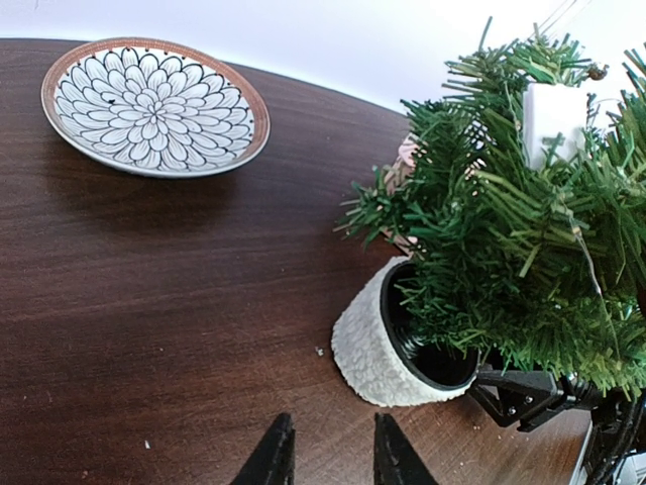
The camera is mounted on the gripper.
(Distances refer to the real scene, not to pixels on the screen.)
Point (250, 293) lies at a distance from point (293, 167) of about 16.1 cm.
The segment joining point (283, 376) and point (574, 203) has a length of 19.0 cm.
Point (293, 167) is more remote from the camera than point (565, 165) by 23.9 cm.
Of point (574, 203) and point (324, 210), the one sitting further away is point (324, 210).
